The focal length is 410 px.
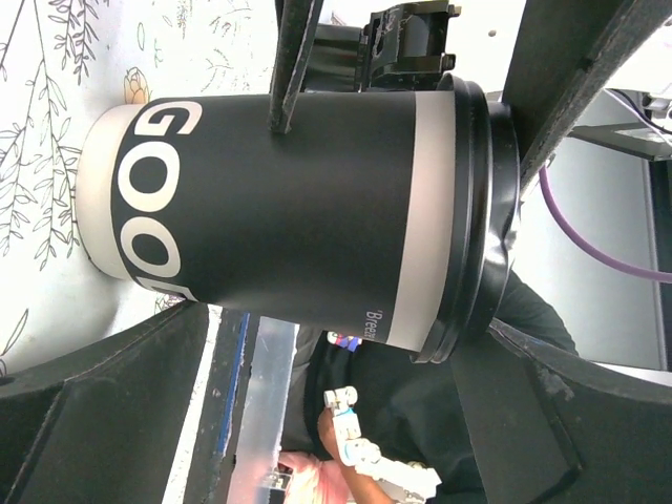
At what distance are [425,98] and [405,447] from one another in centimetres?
104.0

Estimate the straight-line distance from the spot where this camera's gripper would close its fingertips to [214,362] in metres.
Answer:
0.160

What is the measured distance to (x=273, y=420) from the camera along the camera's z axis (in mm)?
630

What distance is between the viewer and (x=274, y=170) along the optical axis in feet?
0.346

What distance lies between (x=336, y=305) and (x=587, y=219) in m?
3.063

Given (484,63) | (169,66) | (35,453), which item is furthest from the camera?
(484,63)

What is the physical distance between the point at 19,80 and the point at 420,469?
1.052 meters

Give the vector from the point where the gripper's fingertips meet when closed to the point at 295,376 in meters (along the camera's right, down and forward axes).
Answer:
(-0.080, 0.288, 0.895)

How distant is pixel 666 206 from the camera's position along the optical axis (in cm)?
256.8

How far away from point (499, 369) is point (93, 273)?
12.2 cm

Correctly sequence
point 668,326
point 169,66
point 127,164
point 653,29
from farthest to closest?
point 668,326
point 169,66
point 127,164
point 653,29

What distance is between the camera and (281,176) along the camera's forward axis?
0.344ft

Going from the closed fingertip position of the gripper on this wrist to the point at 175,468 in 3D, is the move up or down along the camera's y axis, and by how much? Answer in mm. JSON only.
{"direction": "down", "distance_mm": 99}

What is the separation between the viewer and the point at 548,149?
0.339ft

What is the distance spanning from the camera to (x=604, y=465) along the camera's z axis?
0.063 m

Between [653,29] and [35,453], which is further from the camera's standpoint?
[653,29]

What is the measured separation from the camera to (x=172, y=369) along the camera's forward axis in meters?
0.116

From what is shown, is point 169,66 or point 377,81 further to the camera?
point 377,81

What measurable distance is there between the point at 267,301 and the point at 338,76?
12.83 inches

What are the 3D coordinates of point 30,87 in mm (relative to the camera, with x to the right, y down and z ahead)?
(-70, -40, 96)

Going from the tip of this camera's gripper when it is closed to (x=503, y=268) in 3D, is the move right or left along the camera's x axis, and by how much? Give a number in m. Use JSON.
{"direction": "right", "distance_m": 0.044}

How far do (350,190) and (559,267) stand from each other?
289.7 cm

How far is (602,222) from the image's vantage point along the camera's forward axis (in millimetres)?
2631

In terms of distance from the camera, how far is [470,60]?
1.155ft

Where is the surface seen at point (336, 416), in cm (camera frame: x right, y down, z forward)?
(2.1, 37.6, 96.4)

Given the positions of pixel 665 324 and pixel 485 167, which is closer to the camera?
pixel 485 167

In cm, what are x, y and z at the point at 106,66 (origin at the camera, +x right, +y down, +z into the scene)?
(-6.7, -5.7, 12.3)
